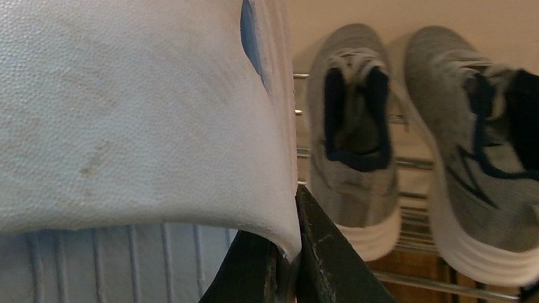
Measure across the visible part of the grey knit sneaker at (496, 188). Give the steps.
Physical size ~ 20.0 cm
Edges: (473, 48), (512, 285)
Apparent size = sqrt((512 - 473)**2 + (285 - 48)**2) = 240 px
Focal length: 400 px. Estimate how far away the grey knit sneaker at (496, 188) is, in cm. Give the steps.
Depth = focal length * physical size / apparent size = 400 * 20.0 / 240 = 33.3 cm
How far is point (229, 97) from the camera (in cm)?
6.8
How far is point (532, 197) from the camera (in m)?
0.242
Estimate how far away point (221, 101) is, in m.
0.067
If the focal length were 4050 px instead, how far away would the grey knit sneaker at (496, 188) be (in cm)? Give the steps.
Depth = focal length * physical size / apparent size = 4050 * 20.0 / 240 = 337.5 cm
